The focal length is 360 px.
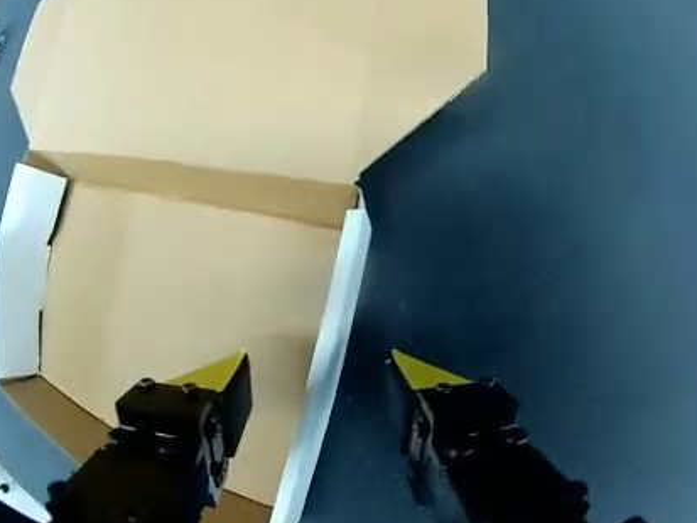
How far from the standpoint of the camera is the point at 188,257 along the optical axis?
0.504 ft

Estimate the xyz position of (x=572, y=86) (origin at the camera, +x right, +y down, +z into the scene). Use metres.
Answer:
(0.112, -0.081, 0.133)

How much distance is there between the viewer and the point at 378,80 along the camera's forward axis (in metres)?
0.100

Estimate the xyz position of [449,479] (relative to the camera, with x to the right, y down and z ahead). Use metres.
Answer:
(0.021, 0.044, 0.060)

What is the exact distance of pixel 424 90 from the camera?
0.097 meters

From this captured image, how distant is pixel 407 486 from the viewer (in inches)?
5.24

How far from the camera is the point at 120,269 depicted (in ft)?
0.523

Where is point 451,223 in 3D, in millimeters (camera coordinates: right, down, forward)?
(41, -15, 138)

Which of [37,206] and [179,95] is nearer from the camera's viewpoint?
[179,95]

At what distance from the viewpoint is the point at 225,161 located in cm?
11.4

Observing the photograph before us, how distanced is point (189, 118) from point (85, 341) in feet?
0.476

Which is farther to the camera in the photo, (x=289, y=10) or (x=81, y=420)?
(x=81, y=420)

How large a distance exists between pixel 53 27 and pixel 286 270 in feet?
0.676

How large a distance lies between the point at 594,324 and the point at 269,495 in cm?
16.5

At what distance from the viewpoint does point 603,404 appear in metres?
0.123

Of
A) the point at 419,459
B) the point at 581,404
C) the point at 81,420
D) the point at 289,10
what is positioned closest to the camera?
the point at 419,459

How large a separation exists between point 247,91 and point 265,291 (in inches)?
3.16

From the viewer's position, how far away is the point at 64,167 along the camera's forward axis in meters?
0.151

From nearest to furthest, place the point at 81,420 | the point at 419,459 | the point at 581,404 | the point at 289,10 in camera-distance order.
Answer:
the point at 419,459
the point at 289,10
the point at 581,404
the point at 81,420

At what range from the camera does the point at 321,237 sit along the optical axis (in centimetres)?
14.4

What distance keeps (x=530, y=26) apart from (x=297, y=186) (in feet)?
0.490

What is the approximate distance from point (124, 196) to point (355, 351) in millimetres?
143

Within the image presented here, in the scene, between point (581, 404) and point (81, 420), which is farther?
point (81, 420)
